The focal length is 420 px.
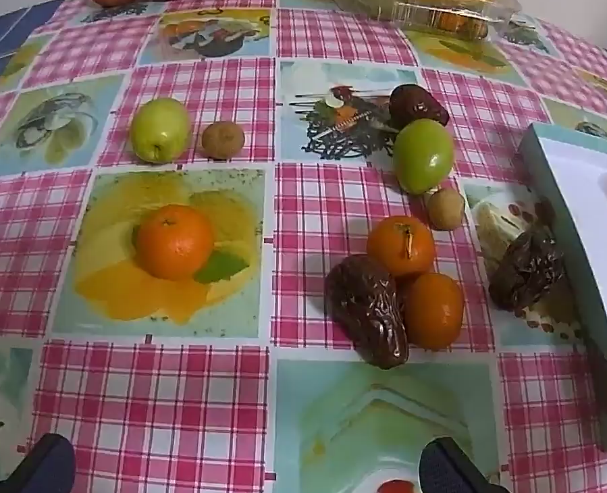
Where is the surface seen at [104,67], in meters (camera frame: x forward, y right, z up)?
(0.318, -0.169, 0.168)

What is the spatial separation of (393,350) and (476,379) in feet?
0.18

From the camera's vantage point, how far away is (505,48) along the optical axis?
0.39 meters

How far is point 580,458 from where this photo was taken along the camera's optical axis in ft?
0.55

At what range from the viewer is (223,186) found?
246mm

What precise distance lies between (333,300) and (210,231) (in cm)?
6.9

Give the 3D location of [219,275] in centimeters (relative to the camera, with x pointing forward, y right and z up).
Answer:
(21.1, -4.3, -1.5)

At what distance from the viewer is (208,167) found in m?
0.26

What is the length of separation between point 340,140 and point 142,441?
219 mm

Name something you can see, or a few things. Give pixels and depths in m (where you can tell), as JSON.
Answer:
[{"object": "small brown fruit", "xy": [445, 208], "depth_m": 0.227}, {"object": "green apple", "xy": [423, 155], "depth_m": 0.234}, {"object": "kiwi", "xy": [224, 140], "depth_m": 0.243}, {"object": "clear plastic box", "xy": [439, 9]}, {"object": "checked tablecloth", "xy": [156, 435], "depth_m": 0.163}]

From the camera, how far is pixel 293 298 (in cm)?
20.7

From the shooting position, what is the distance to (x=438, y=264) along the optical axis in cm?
22.7

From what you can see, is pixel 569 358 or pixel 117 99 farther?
pixel 117 99

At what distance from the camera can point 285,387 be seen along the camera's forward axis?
0.591ft

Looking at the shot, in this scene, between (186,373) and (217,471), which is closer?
(217,471)

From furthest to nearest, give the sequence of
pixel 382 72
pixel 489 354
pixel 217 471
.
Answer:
pixel 382 72, pixel 489 354, pixel 217 471

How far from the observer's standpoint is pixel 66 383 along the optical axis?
6.79 inches

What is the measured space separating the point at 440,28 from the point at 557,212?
0.26 meters
